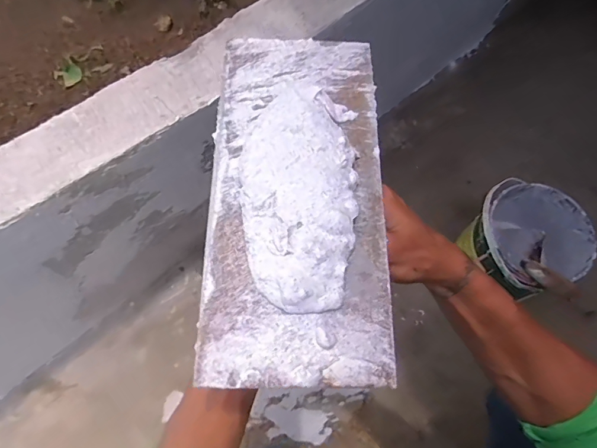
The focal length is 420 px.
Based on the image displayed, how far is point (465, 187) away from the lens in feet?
3.011

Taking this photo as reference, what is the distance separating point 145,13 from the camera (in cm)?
62.9

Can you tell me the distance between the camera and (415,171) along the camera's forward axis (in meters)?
0.927

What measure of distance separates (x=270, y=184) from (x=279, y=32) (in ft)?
1.345

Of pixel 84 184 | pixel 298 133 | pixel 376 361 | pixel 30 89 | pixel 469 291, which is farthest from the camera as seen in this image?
pixel 30 89

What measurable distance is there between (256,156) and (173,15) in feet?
1.584

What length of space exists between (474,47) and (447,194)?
1.480ft

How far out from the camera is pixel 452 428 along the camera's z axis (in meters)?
0.732

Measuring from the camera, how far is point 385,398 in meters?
0.760

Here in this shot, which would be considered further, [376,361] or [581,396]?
[581,396]

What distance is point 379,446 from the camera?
0.733m

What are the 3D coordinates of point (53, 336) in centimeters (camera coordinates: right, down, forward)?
(-44.3, 20.4, 75.9)

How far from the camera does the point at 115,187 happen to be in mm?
538

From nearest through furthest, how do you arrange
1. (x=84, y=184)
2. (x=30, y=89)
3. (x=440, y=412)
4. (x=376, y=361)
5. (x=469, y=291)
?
(x=376, y=361) < (x=469, y=291) < (x=84, y=184) < (x=30, y=89) < (x=440, y=412)

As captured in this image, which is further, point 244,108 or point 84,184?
point 84,184

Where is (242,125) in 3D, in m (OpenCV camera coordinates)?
(-0.038, -0.067, 0.286)

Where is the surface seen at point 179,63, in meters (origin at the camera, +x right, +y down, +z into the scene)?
(-0.158, -0.215, 0.562)

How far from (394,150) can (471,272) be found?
662 millimetres

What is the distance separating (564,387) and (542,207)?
468mm

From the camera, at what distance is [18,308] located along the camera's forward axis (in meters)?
0.728

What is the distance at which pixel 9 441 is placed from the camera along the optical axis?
714 mm

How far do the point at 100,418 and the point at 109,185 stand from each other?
477 millimetres

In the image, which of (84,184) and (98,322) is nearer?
(84,184)
